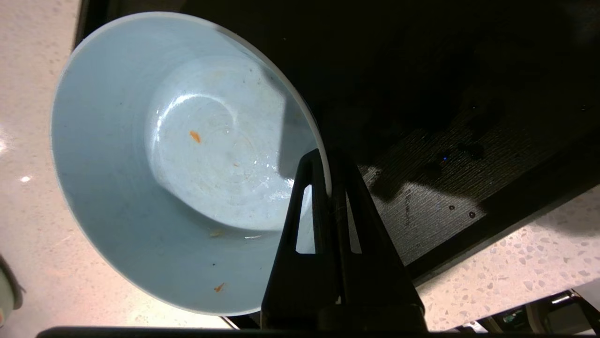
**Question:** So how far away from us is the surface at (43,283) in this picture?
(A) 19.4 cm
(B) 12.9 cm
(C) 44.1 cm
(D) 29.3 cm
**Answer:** (C)

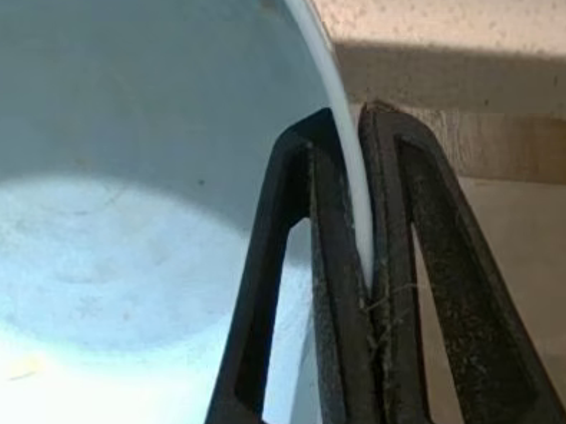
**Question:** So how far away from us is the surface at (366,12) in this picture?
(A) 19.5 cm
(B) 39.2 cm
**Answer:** (B)

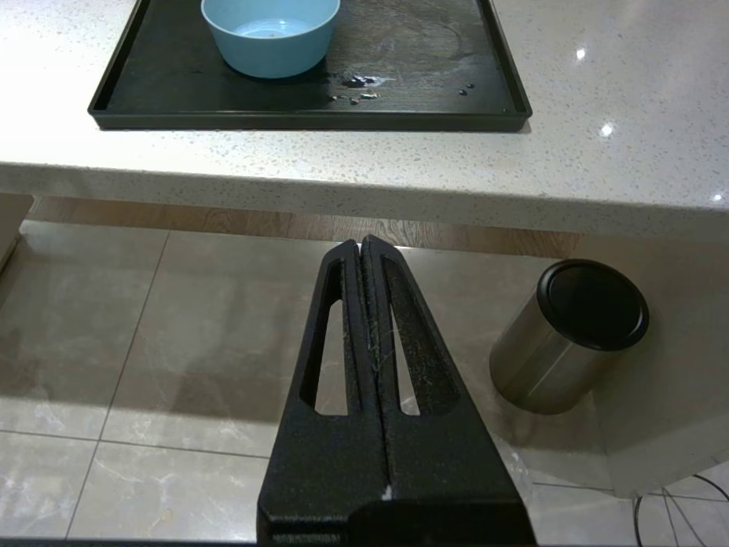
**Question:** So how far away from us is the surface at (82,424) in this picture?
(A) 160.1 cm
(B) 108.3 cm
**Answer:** (B)

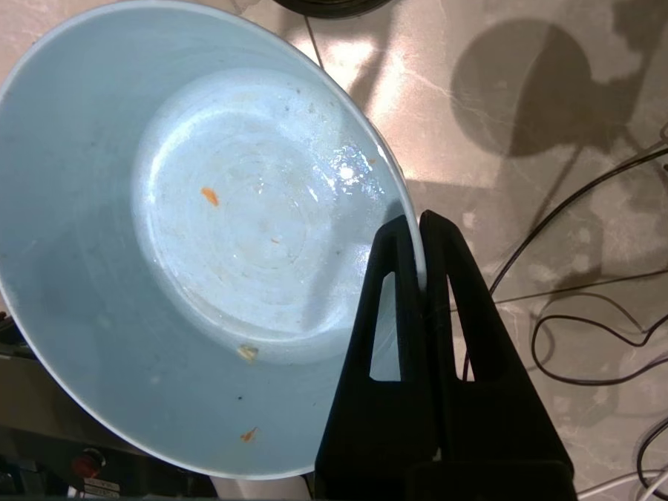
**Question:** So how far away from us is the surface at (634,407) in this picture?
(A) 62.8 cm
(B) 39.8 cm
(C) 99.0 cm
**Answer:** (A)

